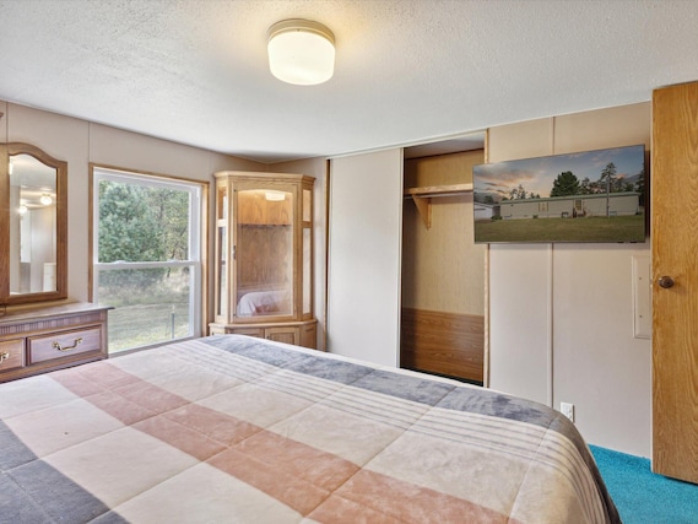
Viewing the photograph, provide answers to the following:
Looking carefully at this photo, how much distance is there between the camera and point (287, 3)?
1434mm

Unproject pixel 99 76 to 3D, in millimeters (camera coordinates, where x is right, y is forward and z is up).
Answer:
(-1350, 2080, 1005)

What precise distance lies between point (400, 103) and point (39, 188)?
2478 millimetres

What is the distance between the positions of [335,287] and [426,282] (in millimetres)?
933

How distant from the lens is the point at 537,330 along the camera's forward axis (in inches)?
107

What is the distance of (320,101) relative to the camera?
7.84 feet

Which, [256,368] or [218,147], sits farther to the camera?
[218,147]

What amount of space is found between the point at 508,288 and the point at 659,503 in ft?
4.71

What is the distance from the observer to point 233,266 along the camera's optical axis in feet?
11.7

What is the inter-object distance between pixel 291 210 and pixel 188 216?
966mm

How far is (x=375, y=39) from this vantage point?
66.2 inches

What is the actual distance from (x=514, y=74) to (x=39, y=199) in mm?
3071

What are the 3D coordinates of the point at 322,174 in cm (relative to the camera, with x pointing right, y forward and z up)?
(-27, 386, 88)

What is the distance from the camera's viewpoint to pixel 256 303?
12.2 ft

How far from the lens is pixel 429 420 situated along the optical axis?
1.25m

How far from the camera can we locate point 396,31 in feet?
5.31

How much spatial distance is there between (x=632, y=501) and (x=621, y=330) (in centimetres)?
97

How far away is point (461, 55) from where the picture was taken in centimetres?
182

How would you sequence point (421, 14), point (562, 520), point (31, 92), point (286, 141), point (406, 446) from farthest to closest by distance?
point (286, 141)
point (31, 92)
point (421, 14)
point (406, 446)
point (562, 520)

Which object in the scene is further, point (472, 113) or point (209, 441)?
point (472, 113)

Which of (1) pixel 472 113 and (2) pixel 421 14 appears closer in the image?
(2) pixel 421 14

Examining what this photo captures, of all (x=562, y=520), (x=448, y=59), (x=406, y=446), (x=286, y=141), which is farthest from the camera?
(x=286, y=141)

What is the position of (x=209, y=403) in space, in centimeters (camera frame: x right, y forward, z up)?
(-50, 137, -51)
